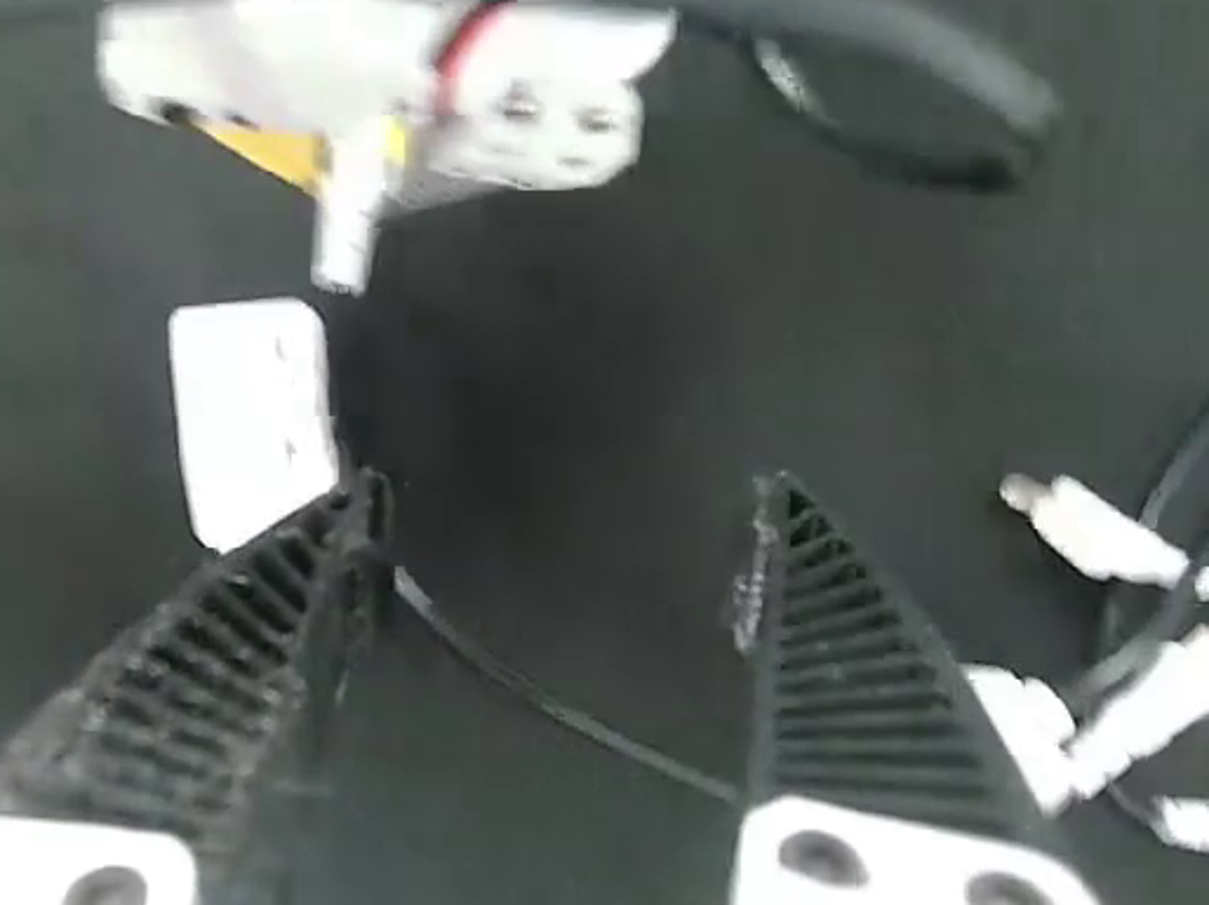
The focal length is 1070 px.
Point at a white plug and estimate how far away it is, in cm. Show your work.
Pixel: (1094, 537)
Endpoints: (1005, 478), (1170, 587)
Size in pixels = √((1170 − 1005)² + (587 − 478)²) = 198 px
Actual size ≈ 4.5 cm
Depth = focal length × actual size / size in pixels = 1070 × 4.5 / 198 = 24.3 cm
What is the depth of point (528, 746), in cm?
23.5
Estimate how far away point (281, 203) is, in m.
0.247
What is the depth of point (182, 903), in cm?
7.0
